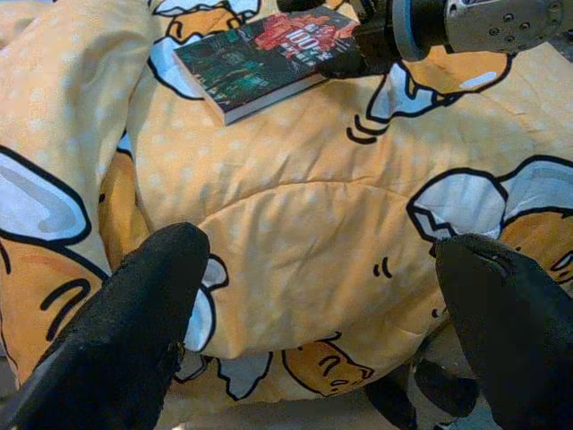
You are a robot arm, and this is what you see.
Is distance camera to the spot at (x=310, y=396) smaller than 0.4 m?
no
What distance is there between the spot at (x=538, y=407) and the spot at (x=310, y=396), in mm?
580
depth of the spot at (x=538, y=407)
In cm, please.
6.2
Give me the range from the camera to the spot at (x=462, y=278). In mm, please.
88
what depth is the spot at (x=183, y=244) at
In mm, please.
86
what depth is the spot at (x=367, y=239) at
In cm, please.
34.6
